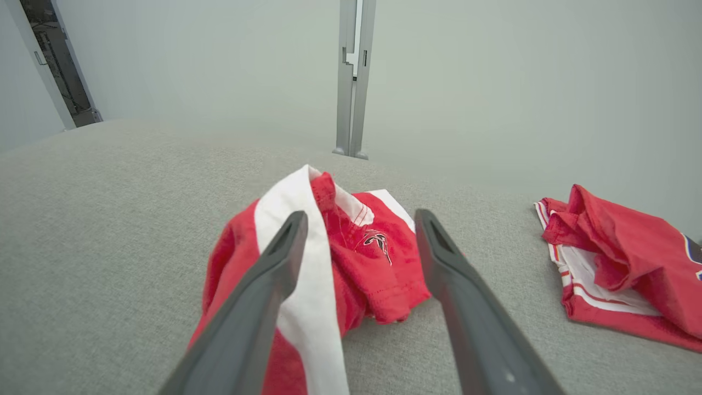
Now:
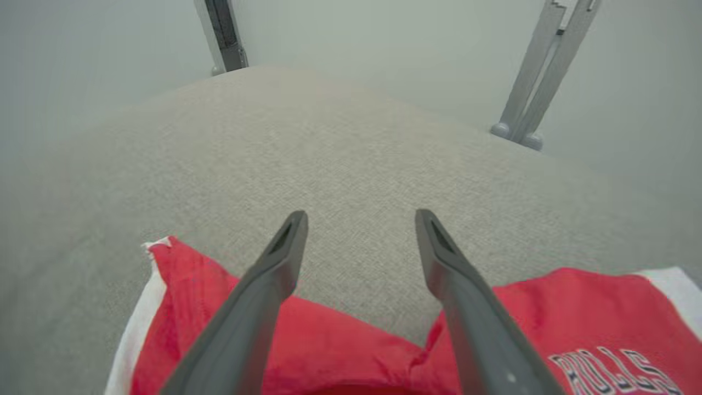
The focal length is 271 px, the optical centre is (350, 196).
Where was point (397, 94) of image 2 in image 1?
[256, 135]
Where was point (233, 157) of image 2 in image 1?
[86, 181]
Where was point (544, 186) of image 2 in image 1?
[330, 167]
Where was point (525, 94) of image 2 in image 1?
[345, 123]
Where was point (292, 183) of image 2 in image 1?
[139, 189]
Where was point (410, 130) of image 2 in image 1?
[243, 148]
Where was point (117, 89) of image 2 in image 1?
out of view
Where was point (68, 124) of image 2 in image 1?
out of view
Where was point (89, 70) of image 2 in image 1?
out of view
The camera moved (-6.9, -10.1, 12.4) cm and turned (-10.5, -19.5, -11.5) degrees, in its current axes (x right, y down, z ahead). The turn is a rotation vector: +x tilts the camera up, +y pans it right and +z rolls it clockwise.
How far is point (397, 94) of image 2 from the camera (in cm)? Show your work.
In image 1: (256, 135)
Lens distortion: small
With the camera's turn undone = (256, 135) rotated by (10.5, 19.5, 11.5) degrees = (368, 75)
Disparity in x = 368 − 397 = -29 px
Pixels from centre = 368 − 350 = 18 px
Depth = (focal length × move right − pixels from centre × move ahead) / disparity = (271 × (-6.9) − 18 × 12.4) / (-29) = (-1869.9 − 223.2) / (-29) = -2093.1 / (-29) = 72.2 cm
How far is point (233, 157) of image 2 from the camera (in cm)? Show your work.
In image 1: (86, 181)
Lens distortion: too large to triangulate
Depth by eye ≈ 28.9 cm
